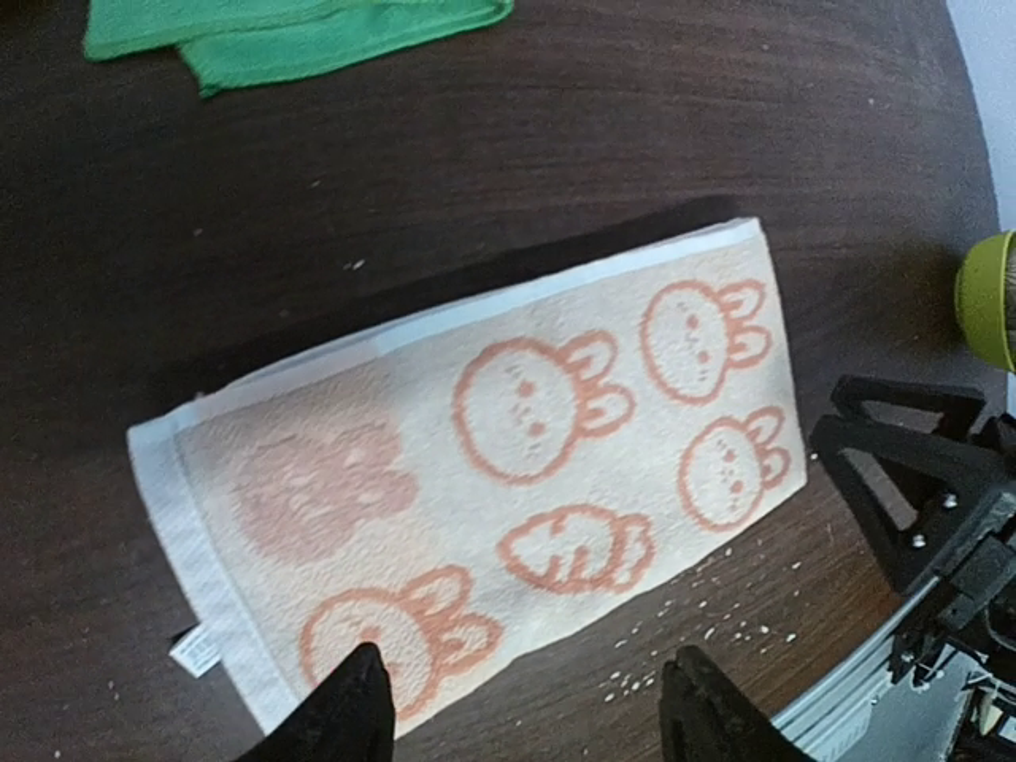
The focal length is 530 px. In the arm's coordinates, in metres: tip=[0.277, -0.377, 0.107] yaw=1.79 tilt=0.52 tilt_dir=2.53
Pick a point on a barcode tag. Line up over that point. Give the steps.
Barcode tag: at (196, 651)
Spot straight below the gripper: (428, 538)
Gap right in the image ≈ -0.088 m
Gap up in the image ≈ -0.046 m
Image right, in the arm's axes = (cos(yaw), sin(yaw)) = (cos(1.79), sin(1.79)) = (-0.217, 0.976)
Image up, in the arm's axes = (-sin(yaw), cos(yaw)) = (-0.976, -0.217)
Move = gap right × image right + gap up × image up = -0.088 × (-0.217, 0.976) + (-0.046) × (-0.976, -0.217) = (0.064, -0.076) m
Target = tip + move = (0.277, -0.377) + (0.064, -0.076) = (0.341, -0.453) m
Distance to move = √(0.064² + (-0.076)²) = 0.099 m
Lined up already (within 0.02 m)? 0.099 ≥ 0.02, so no
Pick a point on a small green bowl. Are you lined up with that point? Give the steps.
Small green bowl: at (981, 273)
Spot straight below the gripper: (428, 538)
Gap right in the image ≈ 0.382 m
Gap up in the image ≈ 0.128 m
Image right, in the arm's axes = (cos(yaw), sin(yaw)) = (cos(1.79), sin(1.79)) = (-0.217, 0.976)
Image up, in the arm's axes = (-sin(yaw), cos(yaw)) = (-0.976, -0.217)
Move = gap right × image right + gap up × image up = 0.382 × (-0.217, 0.976) + 0.128 × (-0.976, -0.217) = (-0.208, 0.345) m
Target = tip + move = (0.277, -0.377) + (-0.208, 0.345) = (0.069, -0.032) m
Distance to move = √((-0.208)² + 0.345²) = 0.403 m
Lined up (within 0.02 m)? 0.403 ≥ 0.02, so no
